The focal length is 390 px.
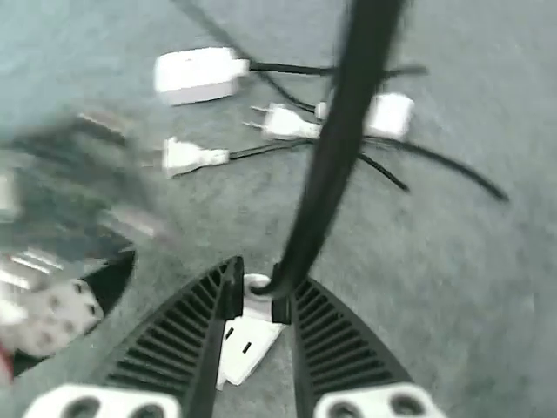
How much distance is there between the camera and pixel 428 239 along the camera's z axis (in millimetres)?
249

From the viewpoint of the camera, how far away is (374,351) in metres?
0.091

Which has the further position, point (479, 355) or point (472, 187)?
point (472, 187)

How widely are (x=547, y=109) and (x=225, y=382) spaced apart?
28.7 cm

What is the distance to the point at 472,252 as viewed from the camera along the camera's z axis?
245mm

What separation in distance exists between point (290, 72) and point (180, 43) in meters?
0.098

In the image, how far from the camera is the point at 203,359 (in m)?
0.089

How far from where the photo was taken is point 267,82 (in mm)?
306

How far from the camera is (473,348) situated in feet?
0.736

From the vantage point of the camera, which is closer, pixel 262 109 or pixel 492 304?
pixel 492 304

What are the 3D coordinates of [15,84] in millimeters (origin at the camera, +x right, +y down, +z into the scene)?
(-208, -96, 317)

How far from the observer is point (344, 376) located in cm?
8.5

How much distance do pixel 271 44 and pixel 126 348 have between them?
28.6 centimetres

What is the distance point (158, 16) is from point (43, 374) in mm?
289

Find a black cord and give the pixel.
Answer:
[348, 131]

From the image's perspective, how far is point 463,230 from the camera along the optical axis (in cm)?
25.1

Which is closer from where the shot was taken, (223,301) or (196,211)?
(223,301)

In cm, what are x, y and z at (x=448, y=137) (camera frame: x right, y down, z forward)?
(12.2, -4.7, 27.7)
